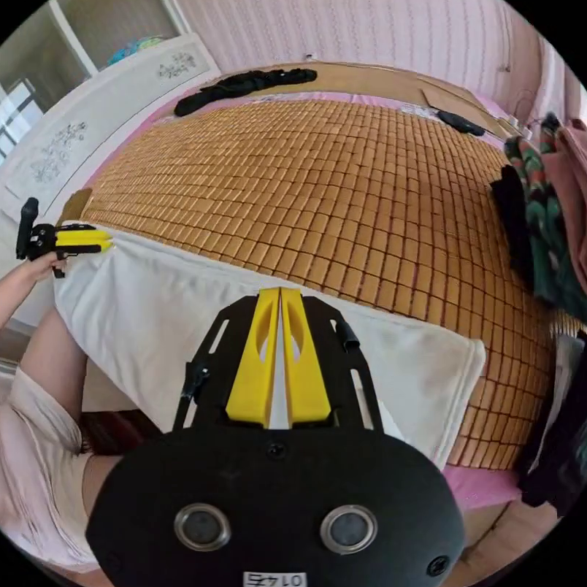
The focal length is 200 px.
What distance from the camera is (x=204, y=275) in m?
0.288

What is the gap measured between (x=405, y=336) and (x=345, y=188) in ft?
0.852

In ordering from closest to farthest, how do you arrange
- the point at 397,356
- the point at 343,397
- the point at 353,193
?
the point at 343,397 < the point at 397,356 < the point at 353,193

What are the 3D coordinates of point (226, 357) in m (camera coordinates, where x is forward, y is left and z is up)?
(0.074, 0.026, -0.025)

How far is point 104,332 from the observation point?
0.881 feet

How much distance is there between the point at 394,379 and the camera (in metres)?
0.212

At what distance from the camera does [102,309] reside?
28.2 cm

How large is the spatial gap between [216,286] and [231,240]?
0.279ft

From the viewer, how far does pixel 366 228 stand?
0.941 feet

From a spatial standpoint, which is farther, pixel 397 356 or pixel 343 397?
pixel 397 356

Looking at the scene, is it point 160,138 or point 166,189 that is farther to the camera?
point 160,138

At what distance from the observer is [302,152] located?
379mm

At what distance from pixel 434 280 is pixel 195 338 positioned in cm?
33.8

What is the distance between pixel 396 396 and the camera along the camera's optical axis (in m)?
0.205

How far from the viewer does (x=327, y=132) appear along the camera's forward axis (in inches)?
15.61

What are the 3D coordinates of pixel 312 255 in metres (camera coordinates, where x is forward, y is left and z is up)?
(0.283, -0.028, 0.053)

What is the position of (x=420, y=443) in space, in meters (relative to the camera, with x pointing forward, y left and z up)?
(0.179, -0.157, -0.180)

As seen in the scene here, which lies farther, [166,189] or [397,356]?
[166,189]

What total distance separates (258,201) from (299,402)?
34.8 cm

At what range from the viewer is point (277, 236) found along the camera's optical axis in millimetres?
303

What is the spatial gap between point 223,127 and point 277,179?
1.294ft

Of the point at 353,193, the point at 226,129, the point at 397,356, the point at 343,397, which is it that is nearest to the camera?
the point at 343,397

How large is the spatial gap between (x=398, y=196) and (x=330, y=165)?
0.475 feet
